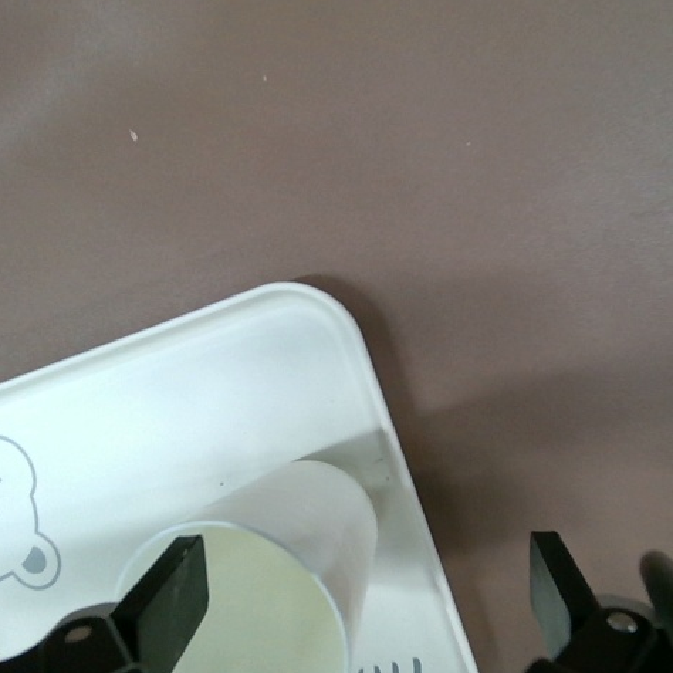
(1) What is the Euclidean distance from the gripper fingertips to the tray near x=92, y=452 in m? Just the number.
Solution: 0.168
(2) How far is the white cup laterally from where the fingertips are in m? Just the number. Positive means right.
Solution: -0.023
